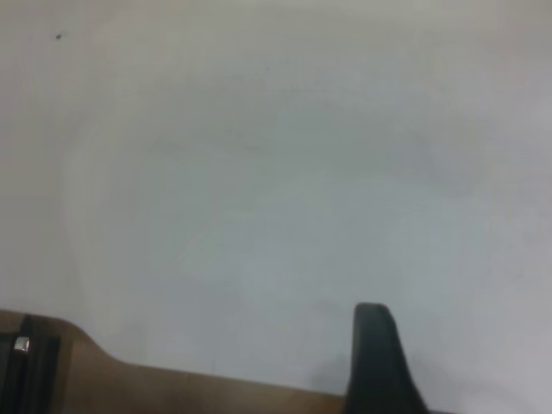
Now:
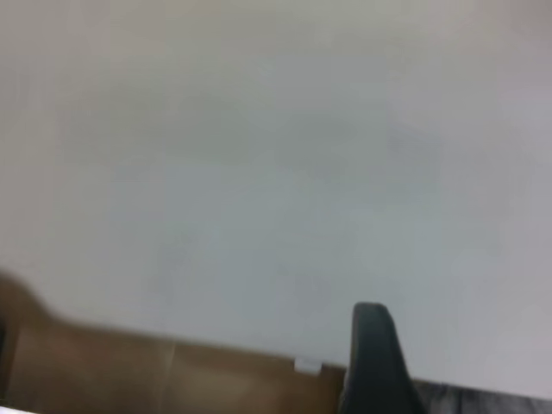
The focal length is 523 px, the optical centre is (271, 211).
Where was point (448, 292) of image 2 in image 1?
[493, 329]
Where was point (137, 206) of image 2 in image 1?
[179, 254]
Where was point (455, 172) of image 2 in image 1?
[495, 205]
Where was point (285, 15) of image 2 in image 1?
[314, 55]
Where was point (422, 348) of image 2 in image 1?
[468, 387]
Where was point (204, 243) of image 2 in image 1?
[245, 288]
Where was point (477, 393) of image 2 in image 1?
out of view
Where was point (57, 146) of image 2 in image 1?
[101, 198]
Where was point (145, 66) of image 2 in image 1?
[180, 115]
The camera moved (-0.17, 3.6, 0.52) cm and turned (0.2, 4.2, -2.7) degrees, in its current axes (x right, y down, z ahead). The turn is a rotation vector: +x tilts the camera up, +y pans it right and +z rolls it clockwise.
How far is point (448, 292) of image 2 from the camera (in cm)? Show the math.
In image 1: (493, 329)
Lens distortion: small
Corrected for the turn = (493, 329) rotated by (-0.2, -4.2, 2.7) degrees = (444, 337)
Parallax in y = 337 − 292 = 45 px
Pixels from centre = 337 − 211 = 126 px
Depth = (focal length × move down − pixels from centre × move ahead) ÷ parallax = (523 × 3.6 − 126 × 0.52) ÷ 45 = (1882.8 − 65.52) ÷ 45 = 1817.28 ÷ 45 = 40.4 cm
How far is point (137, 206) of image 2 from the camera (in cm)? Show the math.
In image 1: (179, 254)
Lens distortion: small
Corrected for the turn = (179, 254) rotated by (-0.2, -4.2, 2.7) degrees = (137, 251)
Parallax in y = 251 − 206 = 45 px
Pixels from centre = 251 − 211 = 40 px
Depth = (focal length × move down − pixels from centre × move ahead) ÷ parallax = (523 × 3.6 − 40 × 0.52) ÷ 45 = (1882.8 − 20.8) ÷ 45 = 1862 ÷ 45 = 41.4 cm
